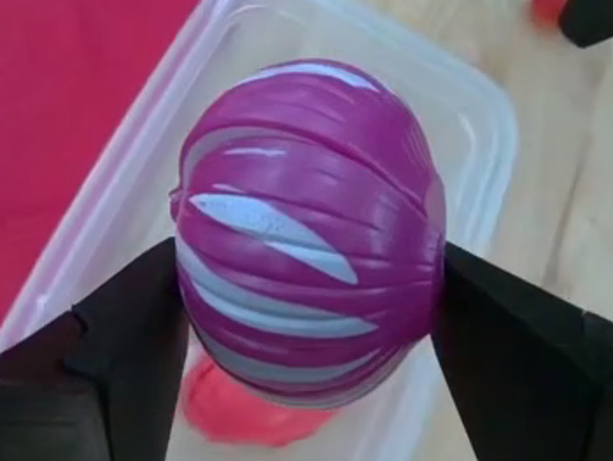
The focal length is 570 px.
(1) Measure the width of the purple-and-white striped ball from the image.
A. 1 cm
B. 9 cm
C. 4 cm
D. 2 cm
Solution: C
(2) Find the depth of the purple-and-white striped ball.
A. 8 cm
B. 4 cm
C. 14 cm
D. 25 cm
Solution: A
